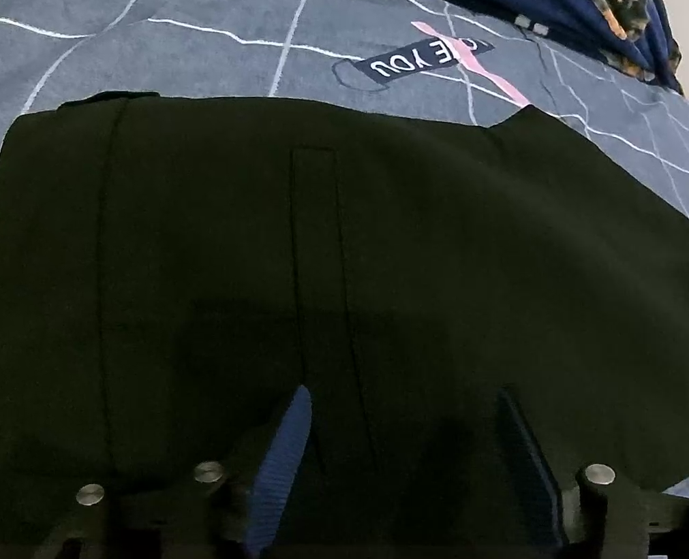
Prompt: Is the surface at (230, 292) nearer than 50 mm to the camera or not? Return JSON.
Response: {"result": false}

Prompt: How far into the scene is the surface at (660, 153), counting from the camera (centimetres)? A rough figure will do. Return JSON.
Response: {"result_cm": 33}

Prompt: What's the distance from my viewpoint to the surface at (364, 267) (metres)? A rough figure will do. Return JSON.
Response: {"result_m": 0.14}

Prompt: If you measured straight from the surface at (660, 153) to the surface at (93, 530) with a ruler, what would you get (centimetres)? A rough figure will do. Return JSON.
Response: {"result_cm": 50}

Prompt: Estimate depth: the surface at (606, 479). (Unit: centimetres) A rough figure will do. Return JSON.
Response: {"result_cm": 7}

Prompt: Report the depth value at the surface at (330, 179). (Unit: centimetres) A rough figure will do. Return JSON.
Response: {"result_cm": 15}

